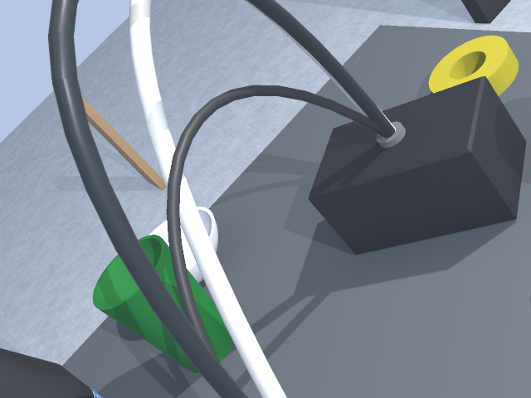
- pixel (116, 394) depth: 657 mm.
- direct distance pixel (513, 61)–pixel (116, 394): 414 mm.
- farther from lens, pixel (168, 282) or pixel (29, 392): Pixel (168, 282).
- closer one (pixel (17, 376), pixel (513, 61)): Pixel (17, 376).
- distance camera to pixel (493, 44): 633 mm.
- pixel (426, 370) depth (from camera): 471 mm.
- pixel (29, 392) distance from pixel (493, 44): 435 mm.
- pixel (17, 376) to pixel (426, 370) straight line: 232 mm.
